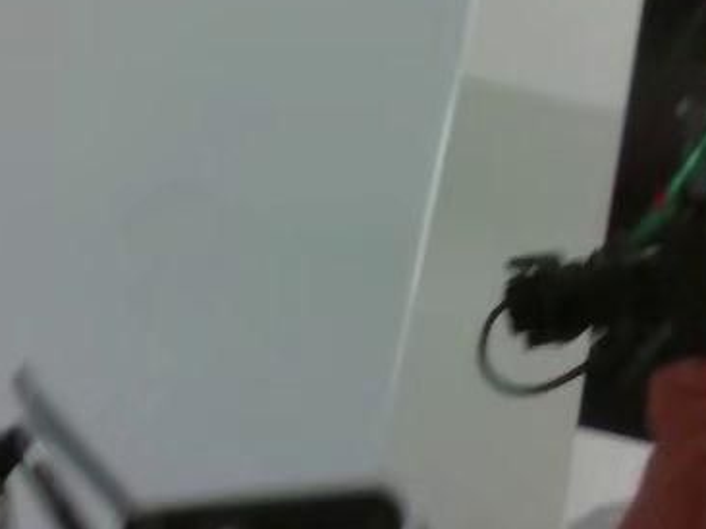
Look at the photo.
the camera and pixel (263, 43) more than 55 cm apart? (Y/N)

Y

How much farther off is pixel (662, 14) than pixel (431, 396)?

310 cm

Is pixel (618, 26) at a shallower depth than pixel (326, 311)? (Y/N)

N

what depth is pixel (647, 116) at

511 cm

